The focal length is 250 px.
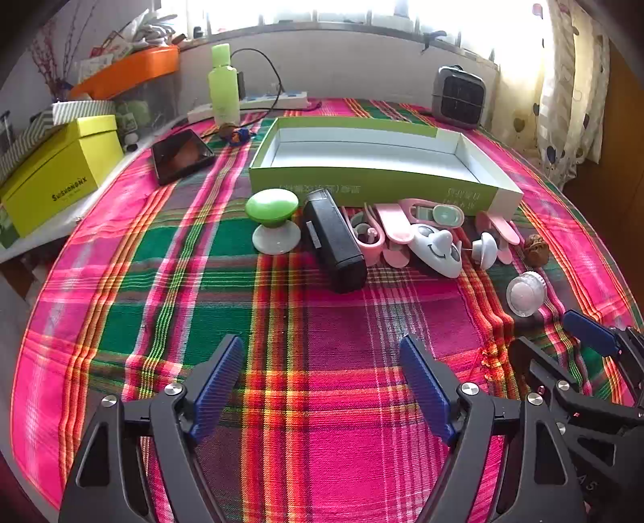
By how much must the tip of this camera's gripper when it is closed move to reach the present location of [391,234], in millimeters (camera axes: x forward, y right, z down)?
(10, 41, -58)

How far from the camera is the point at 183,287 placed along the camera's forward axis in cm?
14.2

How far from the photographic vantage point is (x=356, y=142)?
0.28 meters

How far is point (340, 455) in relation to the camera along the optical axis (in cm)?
8.7

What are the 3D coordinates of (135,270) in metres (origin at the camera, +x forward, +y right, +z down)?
(0.152, -0.144, -0.002)

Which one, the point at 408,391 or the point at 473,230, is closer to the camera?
the point at 408,391

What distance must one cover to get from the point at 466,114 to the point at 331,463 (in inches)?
23.33

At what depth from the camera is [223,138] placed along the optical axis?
29.2 centimetres

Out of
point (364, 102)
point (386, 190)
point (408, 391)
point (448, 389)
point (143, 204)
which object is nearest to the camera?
point (448, 389)

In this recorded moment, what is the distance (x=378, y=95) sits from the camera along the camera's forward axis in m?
0.55

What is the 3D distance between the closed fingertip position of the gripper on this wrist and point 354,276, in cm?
3.7

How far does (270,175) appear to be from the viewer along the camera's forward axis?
0.549ft

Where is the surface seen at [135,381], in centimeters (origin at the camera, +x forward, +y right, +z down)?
(10.0, -10.4, 6.0)

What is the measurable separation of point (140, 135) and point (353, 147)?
0.50 metres

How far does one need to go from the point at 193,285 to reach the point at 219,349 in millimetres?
66

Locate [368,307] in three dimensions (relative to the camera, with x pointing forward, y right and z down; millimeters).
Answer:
(135, 25, 19)

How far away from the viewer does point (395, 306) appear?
5.34 inches

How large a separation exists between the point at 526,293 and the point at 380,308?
10.2 cm

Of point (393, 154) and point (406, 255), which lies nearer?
point (406, 255)

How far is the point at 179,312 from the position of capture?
131mm

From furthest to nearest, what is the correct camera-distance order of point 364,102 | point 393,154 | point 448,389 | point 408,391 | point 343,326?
point 364,102 > point 393,154 > point 343,326 > point 408,391 > point 448,389

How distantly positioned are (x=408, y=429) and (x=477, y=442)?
5.4cm

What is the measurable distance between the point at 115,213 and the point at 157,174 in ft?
0.22

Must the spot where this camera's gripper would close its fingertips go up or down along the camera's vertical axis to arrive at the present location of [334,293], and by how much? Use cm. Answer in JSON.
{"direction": "up", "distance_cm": 2.3}

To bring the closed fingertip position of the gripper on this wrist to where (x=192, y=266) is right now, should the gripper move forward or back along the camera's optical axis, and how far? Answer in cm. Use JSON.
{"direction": "forward", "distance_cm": 2.3}

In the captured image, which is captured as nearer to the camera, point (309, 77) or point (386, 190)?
point (386, 190)

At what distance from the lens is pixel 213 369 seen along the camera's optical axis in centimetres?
8.3
